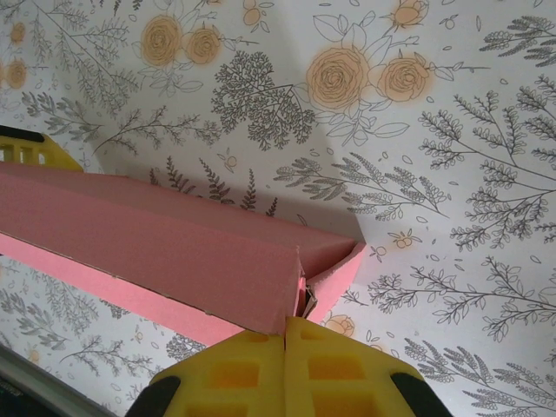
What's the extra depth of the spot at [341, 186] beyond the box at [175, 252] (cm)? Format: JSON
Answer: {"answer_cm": 11.5}
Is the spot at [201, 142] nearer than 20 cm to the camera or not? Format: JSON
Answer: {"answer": false}
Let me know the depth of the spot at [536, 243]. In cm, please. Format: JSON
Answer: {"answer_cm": 18.2}
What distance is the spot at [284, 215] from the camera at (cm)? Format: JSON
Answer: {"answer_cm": 23.4}
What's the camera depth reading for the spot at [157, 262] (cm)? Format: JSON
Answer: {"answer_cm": 10.2}
